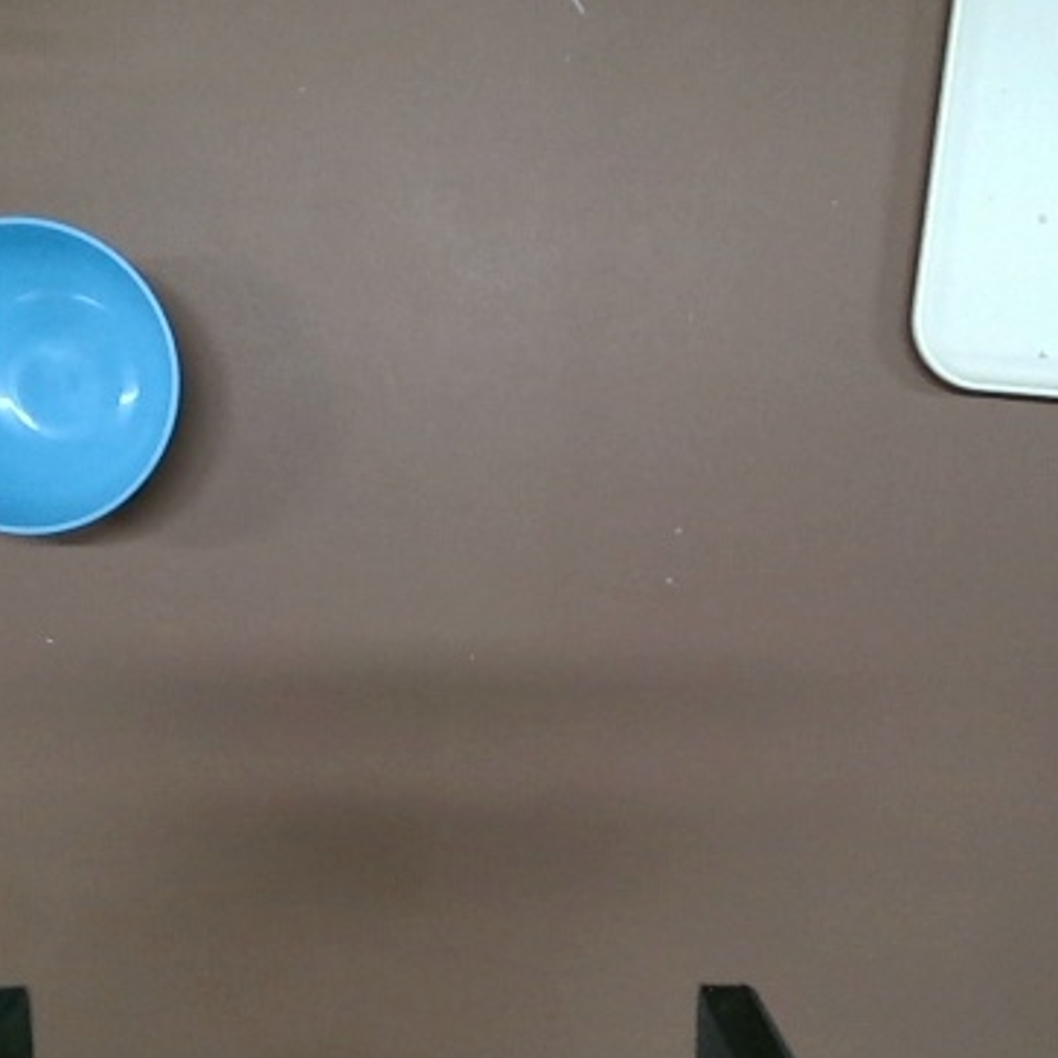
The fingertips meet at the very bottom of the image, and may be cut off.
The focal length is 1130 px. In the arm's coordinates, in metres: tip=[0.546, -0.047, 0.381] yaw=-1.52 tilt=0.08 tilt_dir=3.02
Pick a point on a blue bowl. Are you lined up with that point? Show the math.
Blue bowl: at (24, 379)
Where the gripper would land: (428, 583)
Error right in the image ≈ -0.187 m
Error up in the image ≈ 0.102 m
Image right, in the arm's axes = (cos(yaw), sin(yaw)) = (cos(-1.52), sin(-1.52)) = (0.051, -0.999)
Image up, in the arm's axes = (-sin(yaw), cos(yaw)) = (0.999, 0.051)
Move = error right × image right + error up × image up = -0.187 × (0.051, -0.999) + 0.102 × (0.999, 0.051) = (0.092, 0.192) m
New position = tip + move = (0.546, -0.047) + (0.092, 0.192) = (0.638, 0.145) m
Distance to move = √(0.092² + 0.192²) = 0.213 m
Lined up (within 0.02 m)? 0.213 ≥ 0.02, so no
